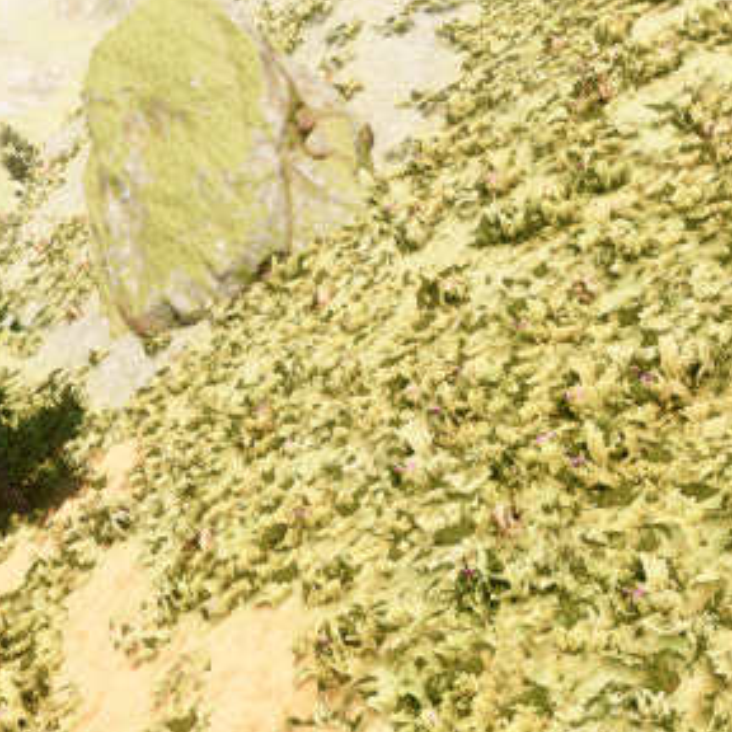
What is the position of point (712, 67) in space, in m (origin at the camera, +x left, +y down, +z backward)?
(-4.36, -3.72, -11.12)

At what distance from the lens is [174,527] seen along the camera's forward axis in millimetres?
9902

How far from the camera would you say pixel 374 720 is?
18.5 ft

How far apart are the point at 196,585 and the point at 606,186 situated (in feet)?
21.7

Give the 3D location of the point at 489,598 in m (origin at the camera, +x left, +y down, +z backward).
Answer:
(-0.92, 1.79, -6.12)

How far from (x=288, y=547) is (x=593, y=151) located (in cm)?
634

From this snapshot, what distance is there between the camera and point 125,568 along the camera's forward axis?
1008 cm

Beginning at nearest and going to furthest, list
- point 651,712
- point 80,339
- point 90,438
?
1. point 651,712
2. point 90,438
3. point 80,339

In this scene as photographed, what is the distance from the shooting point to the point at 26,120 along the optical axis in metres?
42.4

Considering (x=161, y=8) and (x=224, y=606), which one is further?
(x=161, y=8)

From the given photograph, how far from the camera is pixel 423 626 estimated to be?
246 inches

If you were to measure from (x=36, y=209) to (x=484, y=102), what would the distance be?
14.1m

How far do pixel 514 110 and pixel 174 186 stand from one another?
575 centimetres

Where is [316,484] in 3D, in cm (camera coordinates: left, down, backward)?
(58, 137, -910)

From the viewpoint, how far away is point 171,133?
47.6 ft

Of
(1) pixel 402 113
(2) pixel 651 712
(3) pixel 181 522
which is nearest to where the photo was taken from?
(2) pixel 651 712

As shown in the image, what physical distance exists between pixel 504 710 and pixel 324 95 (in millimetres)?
11827

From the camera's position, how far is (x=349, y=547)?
7.85m

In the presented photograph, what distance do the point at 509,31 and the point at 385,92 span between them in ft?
8.27

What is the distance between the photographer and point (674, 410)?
22.4ft

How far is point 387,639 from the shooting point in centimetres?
642

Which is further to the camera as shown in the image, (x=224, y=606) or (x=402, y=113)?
(x=402, y=113)

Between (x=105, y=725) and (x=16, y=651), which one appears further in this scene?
(x=16, y=651)
